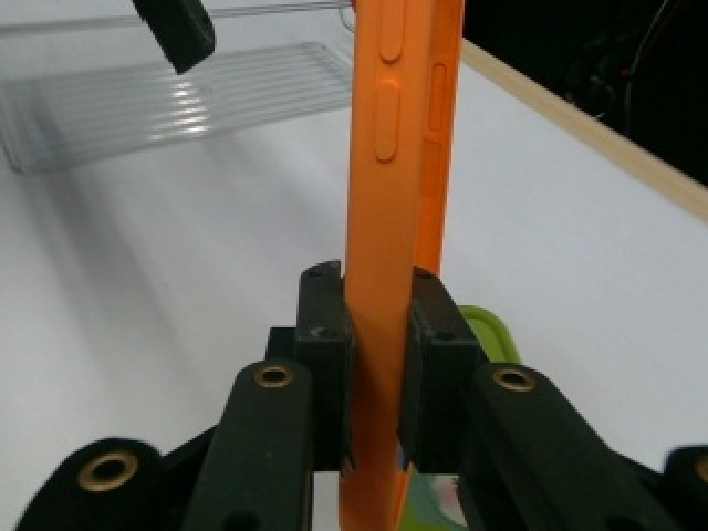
How far apart are point <178, 113> and point <60, 136> in real space, point to point?
6.9 cm
How much further from the camera does point <178, 113> appear to be than point <545, 284>?
3.9 cm
Answer this for the image: point <171, 430> closer to the camera than point <12, 38>?
yes
From point <642, 184>, how far is point <171, 430>?
33.3 cm
